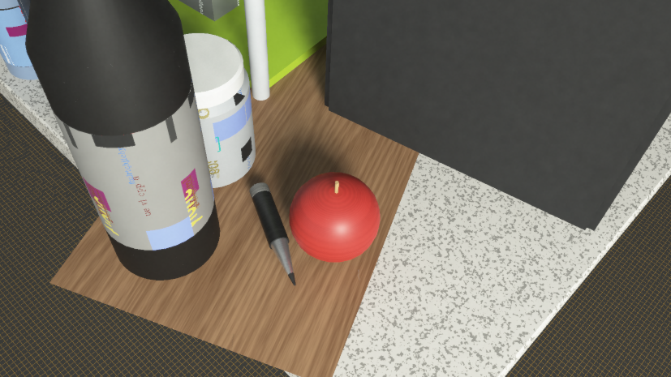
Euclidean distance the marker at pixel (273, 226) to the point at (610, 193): 0.244 metres.
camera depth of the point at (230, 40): 0.594 metres.
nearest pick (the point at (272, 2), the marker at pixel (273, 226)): The marker at pixel (273, 226).
